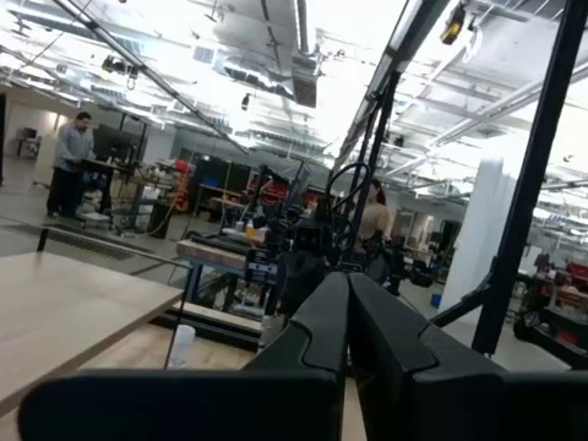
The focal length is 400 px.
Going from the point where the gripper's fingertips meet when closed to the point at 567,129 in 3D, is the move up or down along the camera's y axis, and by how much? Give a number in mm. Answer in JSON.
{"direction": "up", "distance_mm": 972}

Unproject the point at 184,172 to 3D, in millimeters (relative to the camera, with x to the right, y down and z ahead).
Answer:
(-1366, -605, 5065)

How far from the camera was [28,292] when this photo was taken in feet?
1.24

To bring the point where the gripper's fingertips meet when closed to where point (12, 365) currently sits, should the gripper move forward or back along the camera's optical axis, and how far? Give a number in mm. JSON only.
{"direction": "forward", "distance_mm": 144}

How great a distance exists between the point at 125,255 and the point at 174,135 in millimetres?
1685

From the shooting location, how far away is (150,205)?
16.720 ft

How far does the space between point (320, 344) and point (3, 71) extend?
628.4 cm

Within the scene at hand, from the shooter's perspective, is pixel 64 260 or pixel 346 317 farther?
pixel 64 260

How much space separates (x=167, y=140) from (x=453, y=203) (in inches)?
146.45

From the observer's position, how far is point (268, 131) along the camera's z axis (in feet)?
16.83

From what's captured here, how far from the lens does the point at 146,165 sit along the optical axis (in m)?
5.08

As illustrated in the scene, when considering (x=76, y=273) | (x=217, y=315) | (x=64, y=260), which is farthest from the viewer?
(x=217, y=315)

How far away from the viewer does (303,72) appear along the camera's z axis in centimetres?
426.4

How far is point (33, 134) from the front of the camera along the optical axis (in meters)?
5.08

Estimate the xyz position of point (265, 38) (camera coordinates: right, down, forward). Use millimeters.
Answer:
(-296, -1896, 4165)

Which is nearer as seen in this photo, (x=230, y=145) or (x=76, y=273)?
(x=76, y=273)

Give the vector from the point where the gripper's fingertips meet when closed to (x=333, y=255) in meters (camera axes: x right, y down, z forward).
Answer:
(0.048, 0.037, 0.534)

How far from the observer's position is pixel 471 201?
4.41m

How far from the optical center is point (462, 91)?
4022 millimetres

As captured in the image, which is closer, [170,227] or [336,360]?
[336,360]

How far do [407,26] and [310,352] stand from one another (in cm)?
275.5

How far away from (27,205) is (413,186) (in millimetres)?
4902

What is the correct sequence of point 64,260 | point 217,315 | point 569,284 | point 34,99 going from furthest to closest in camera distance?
point 34,99
point 569,284
point 217,315
point 64,260

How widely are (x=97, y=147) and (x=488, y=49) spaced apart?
14.564 ft

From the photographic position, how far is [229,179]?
500.7 cm

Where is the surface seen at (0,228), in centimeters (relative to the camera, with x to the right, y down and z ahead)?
(-284.1, 7.9, 399.1)

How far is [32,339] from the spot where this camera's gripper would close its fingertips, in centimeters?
27.9
